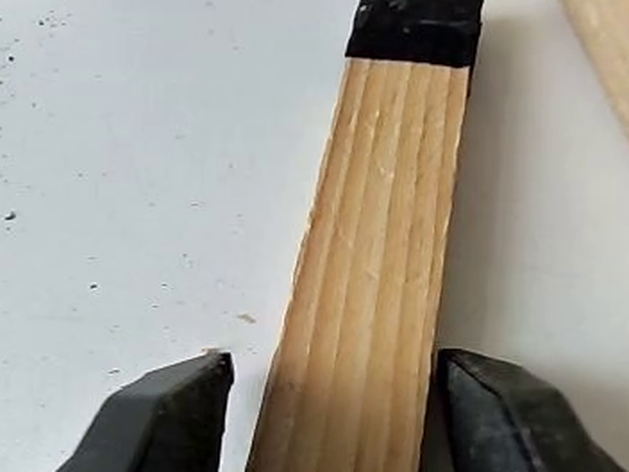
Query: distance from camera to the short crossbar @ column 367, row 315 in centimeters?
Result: about 9.5 cm
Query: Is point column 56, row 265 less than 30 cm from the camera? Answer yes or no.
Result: yes
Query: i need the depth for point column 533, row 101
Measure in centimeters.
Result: about 13.6 cm
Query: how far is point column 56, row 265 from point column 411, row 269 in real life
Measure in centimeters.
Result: about 7.9 cm
